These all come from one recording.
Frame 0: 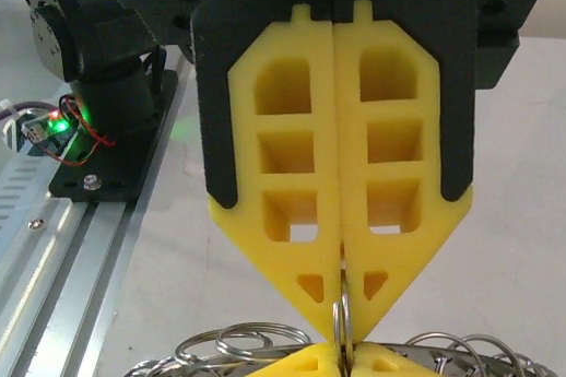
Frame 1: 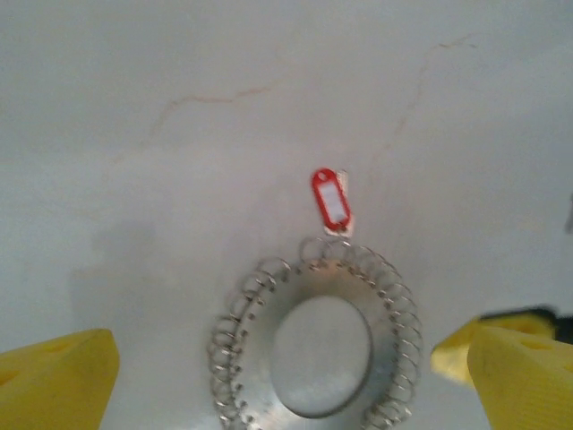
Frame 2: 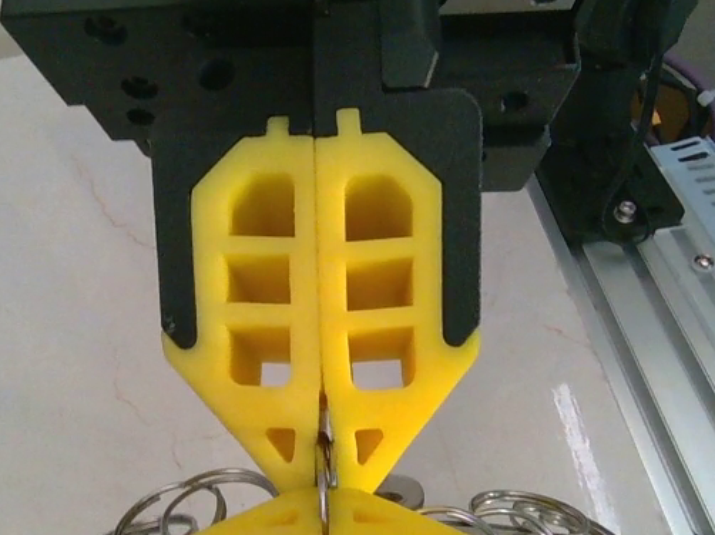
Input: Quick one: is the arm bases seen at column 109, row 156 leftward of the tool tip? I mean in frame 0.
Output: yep
